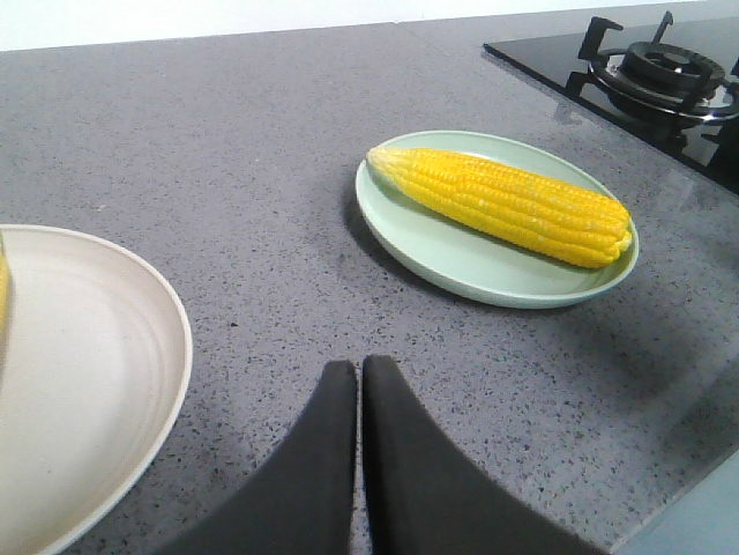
- Which side of the image, left or right, is farther from the gas burner?
[a] right
[b] left
- b
- If the photo were mistakenly rotated 180 degrees and then flipped left-to-right, which side of centre would the gas burner be on, left or right?
[a] left
[b] right
- b
- Dragging both straight at the camera, does the gas burner reach it after the corn?
[a] no
[b] yes
- b
- To set a sponge in the same half of the image as the corn, should the robot put it in the left or right half?
[a] right
[b] left
- a
- If the robot shifts sideways to the camera's left, does it go away from or toward the corn?
[a] toward
[b] away from
- b
- If a pan meant to centre the white plate at pixel x=98, y=361 went the right way but far too far, which edge of the view would the white plate at pixel x=98, y=361 drift toward, right or left?
[a] left
[b] right
- b
